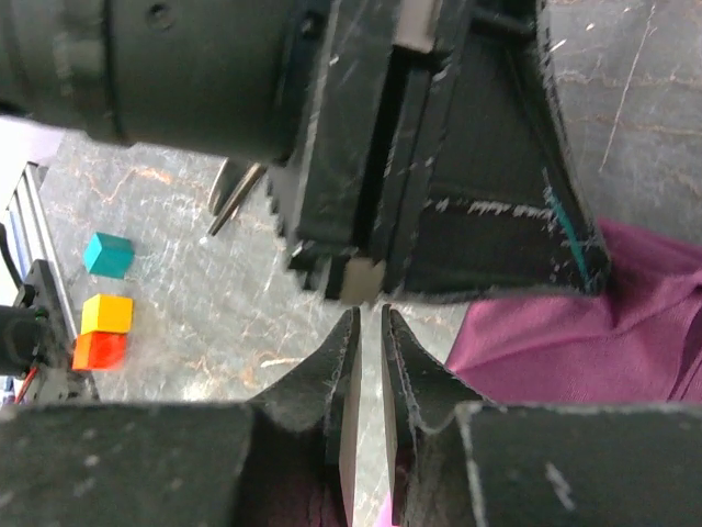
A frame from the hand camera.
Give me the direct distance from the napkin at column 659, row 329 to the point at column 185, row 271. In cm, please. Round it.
28 centimetres

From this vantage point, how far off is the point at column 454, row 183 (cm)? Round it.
11 centimetres

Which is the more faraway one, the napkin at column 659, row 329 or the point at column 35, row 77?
The napkin at column 659, row 329

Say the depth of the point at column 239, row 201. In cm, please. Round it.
30 centimetres

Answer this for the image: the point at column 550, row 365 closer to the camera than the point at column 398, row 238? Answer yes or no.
No

